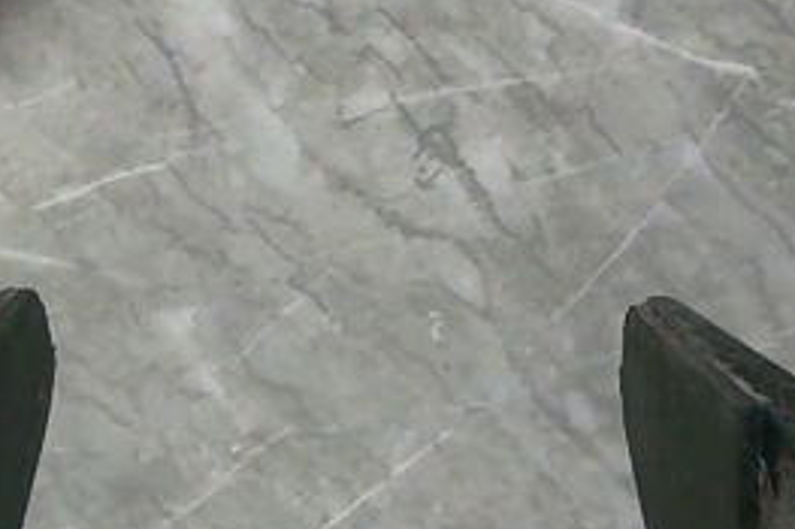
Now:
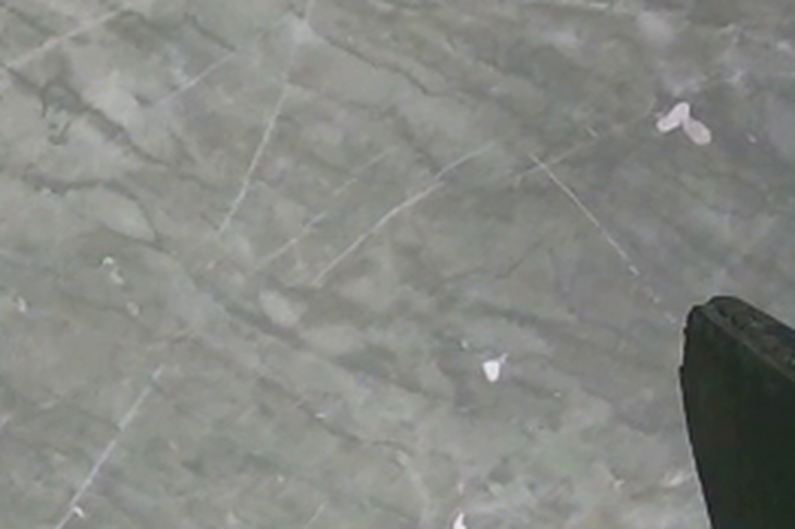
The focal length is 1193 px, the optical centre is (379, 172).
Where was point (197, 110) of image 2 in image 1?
[566, 199]
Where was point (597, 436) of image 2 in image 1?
out of view
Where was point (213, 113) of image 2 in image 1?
[580, 207]
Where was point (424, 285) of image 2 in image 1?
hidden
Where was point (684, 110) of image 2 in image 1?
out of view
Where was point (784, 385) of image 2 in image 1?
on the gripper
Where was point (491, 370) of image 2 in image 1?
out of view
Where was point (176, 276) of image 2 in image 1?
[493, 350]
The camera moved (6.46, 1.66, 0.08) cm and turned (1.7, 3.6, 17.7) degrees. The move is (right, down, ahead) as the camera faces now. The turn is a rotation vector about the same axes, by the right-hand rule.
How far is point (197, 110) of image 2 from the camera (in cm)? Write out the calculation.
Match in image 1: (566, 199)
Lens distortion: small
Without the rotation = (566, 199) rotated by (-1.7, -3.6, -17.7) degrees = (496, 187)
Shift in x = 496 - 197 = 299 px
Pixels from centre = 496 - 379 = 117 px
Depth = (focal length · move right - pixels from centre · move ahead) / shift = (1193 · 6.46 - 117 · 0.08) / 299 = (7706.78 - 9.36) / 299 = 7697.42 / 299 = 25.7 cm
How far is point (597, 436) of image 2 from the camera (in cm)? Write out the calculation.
Match in image 1: out of view, so can't triangulate
Depth by eye ≈ 26.2 cm
